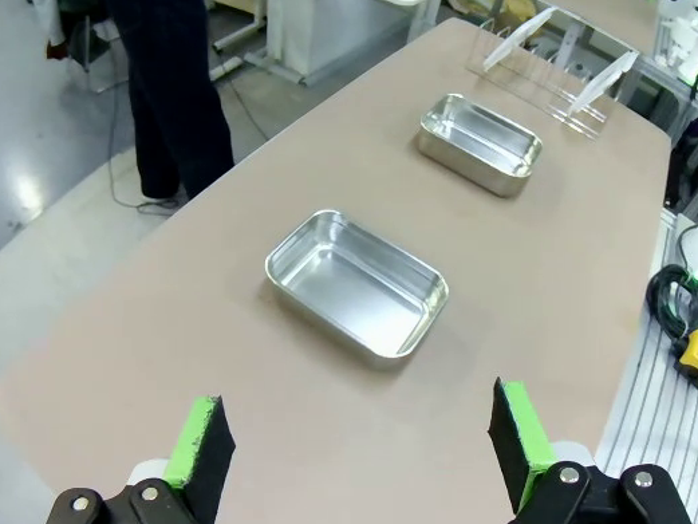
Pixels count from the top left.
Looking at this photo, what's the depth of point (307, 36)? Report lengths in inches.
85.8 inches
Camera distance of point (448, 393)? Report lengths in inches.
20.2 inches
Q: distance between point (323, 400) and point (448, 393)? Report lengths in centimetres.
13.7 centimetres
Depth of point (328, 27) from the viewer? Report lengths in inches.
87.3 inches
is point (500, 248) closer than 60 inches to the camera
yes
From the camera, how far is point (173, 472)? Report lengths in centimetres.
10.4 centimetres
